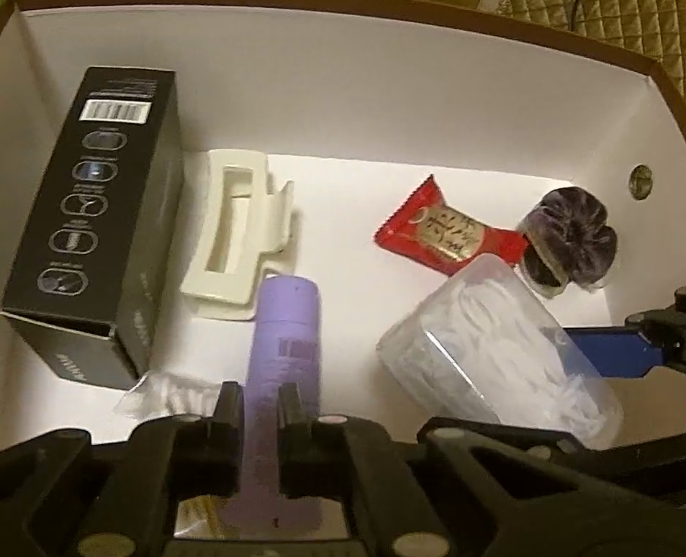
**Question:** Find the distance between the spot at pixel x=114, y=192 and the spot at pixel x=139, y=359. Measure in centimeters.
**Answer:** 6.7 cm

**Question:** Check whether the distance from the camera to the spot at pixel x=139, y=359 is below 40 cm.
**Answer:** yes

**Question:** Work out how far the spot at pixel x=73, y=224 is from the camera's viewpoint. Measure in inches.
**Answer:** The spot at pixel x=73, y=224 sits about 6.8 in away.

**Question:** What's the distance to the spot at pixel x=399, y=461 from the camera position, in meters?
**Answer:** Maybe 0.087 m.

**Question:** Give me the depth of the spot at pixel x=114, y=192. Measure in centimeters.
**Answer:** I'd say 18.2 cm.

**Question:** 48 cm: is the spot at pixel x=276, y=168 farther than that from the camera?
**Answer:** no

